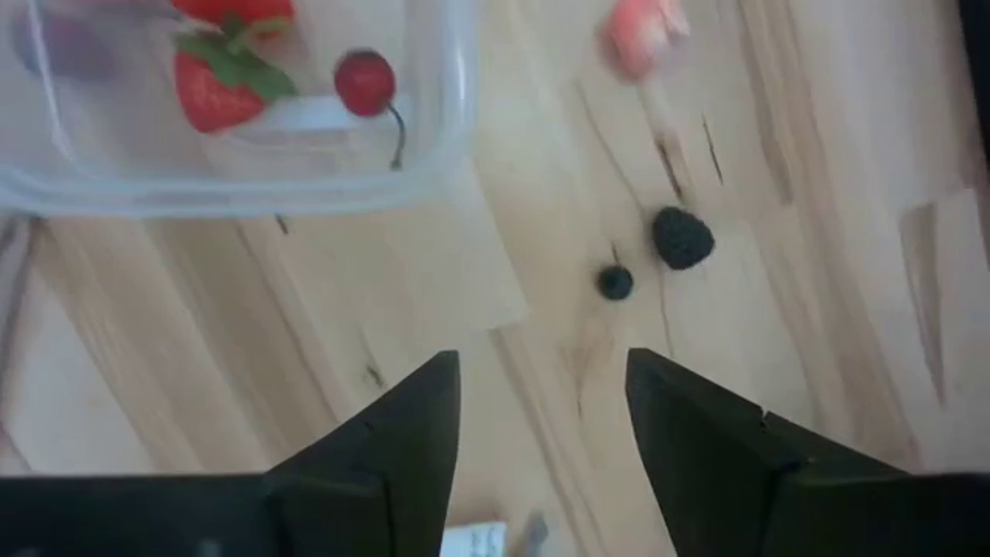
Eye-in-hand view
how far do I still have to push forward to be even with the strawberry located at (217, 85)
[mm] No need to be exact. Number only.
86

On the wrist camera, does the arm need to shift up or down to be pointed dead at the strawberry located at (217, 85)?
up

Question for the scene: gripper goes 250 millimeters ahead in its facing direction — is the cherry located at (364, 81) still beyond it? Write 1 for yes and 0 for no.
0

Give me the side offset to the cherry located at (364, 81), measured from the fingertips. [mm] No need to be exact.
62 left

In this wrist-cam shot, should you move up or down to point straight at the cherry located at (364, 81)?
up

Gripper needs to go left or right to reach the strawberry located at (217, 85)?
left

